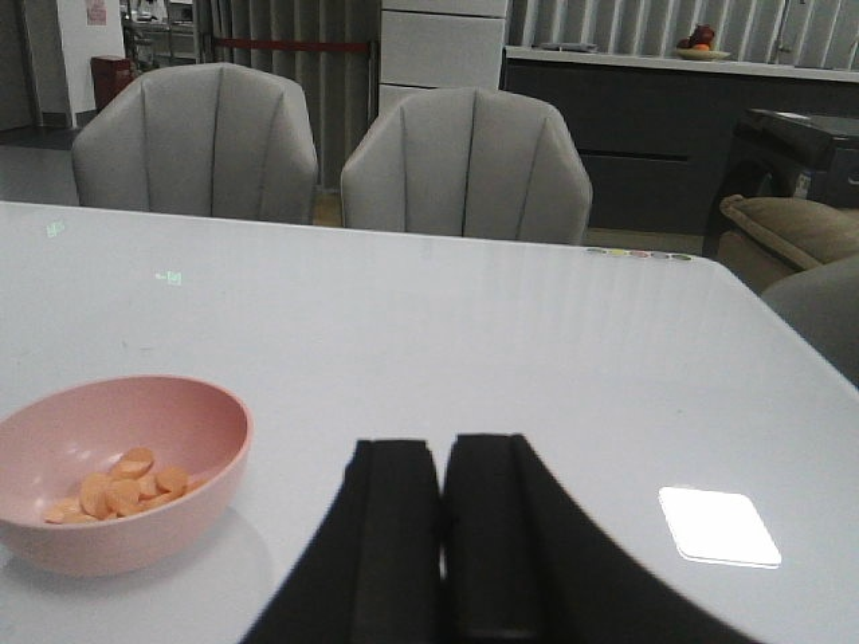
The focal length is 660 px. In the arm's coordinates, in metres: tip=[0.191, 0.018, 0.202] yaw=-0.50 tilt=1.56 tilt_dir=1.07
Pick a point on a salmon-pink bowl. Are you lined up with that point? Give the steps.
Salmon-pink bowl: pixel (195, 425)
Spot straight below the gripper: (442, 488)
Offset right in the picture ≈ -0.140 m
Offset up in the picture ≈ 0.246 m
Picture right, in the arm's axes = (cos(yaw), sin(yaw)) = (cos(-0.50), sin(-0.50)) = (0.878, -0.479)
Picture up, in the arm's axes = (-sin(yaw), cos(yaw)) = (0.479, 0.878)
Move = offset right * picture right + offset up * picture up = -0.140 * (0.878, -0.479) + 0.246 * (0.479, 0.878) = (-0.005, 0.283) m
Goal = tip + move = (0.191, 0.018) + (-0.005, 0.283) = (0.186, 0.301) m
Distance to move = sqrt((-0.005)^2 + 0.283^2) = 0.283 m
Lined up (within 0.02 m)? 0.283 >= 0.02, so no
